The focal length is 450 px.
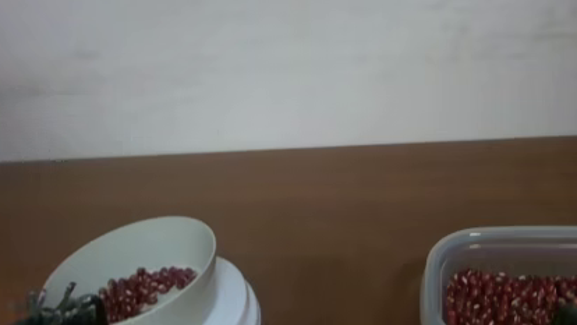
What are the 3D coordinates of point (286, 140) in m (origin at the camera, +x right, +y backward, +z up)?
(-0.001, -0.678, 0.033)

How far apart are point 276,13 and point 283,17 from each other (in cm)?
1.1

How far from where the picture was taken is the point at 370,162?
59.3 centimetres

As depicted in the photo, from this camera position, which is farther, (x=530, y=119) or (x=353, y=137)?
(x=353, y=137)

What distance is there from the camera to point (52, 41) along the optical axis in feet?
2.365

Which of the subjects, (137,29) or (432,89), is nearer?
(432,89)

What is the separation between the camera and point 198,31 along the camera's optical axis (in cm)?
64.3

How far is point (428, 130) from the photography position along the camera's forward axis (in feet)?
1.989

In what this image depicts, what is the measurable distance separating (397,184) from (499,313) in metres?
0.262

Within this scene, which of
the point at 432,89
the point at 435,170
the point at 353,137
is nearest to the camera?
the point at 435,170

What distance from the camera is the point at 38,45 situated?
2.401 feet

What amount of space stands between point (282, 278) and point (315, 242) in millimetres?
58

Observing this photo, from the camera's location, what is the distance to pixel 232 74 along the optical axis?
65.7cm

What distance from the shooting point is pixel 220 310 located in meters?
0.341

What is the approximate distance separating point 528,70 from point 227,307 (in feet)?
1.478

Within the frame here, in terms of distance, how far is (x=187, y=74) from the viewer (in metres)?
0.679

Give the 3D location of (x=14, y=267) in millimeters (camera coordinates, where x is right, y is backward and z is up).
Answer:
(-300, -529, -115)

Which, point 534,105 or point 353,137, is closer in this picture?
point 534,105

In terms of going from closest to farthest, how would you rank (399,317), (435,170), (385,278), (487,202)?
(399,317)
(385,278)
(487,202)
(435,170)

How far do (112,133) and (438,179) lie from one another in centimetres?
52.8

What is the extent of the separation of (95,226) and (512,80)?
1.798 ft

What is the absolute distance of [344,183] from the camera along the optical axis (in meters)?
0.556

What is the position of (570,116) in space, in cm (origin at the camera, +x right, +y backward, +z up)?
(35.9, -54.1, 5.9)
